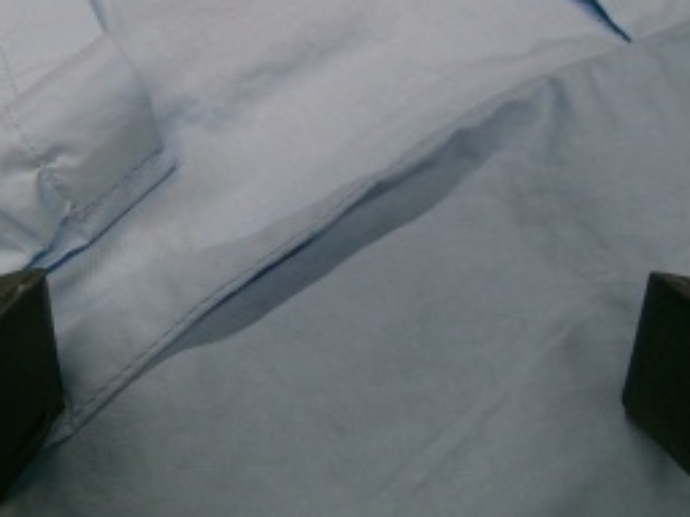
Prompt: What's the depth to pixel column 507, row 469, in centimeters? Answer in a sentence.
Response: Along the camera's viewing axis, pixel column 507, row 469 is 10.1cm out.

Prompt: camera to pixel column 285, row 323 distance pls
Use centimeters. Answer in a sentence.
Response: Pixel column 285, row 323 is at a depth of 12.4cm.

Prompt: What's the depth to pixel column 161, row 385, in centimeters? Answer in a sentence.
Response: Pixel column 161, row 385 appears at a camera distance of 10.6cm.

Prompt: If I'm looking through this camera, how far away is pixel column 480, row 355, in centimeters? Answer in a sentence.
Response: From where the picture was taken, pixel column 480, row 355 is about 12.2cm away.

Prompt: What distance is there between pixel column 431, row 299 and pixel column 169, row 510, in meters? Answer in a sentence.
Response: The real-world distance between pixel column 431, row 299 and pixel column 169, row 510 is approximately 0.069m.

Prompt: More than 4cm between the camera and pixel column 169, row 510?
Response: yes

